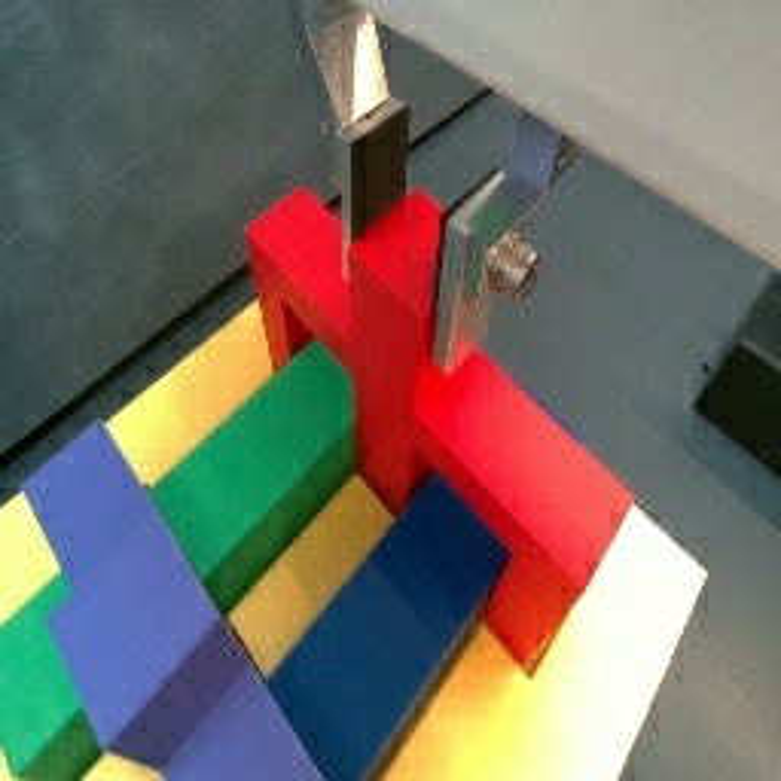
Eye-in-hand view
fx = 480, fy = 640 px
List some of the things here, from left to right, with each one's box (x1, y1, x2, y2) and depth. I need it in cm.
1. green block: [0, 577, 101, 781], 14.1 cm
2. yellow board: [0, 305, 272, 625], 22.3 cm
3. blue block: [21, 424, 149, 586], 15.8 cm
4. blue block: [49, 506, 244, 769], 10.7 cm
5. green block: [153, 342, 354, 613], 18.1 cm
6. blue block: [165, 668, 320, 781], 12.8 cm
7. yellow board: [229, 476, 394, 677], 18.4 cm
8. blue block: [268, 476, 506, 781], 15.0 cm
9. yellow board: [384, 509, 705, 781], 17.1 cm

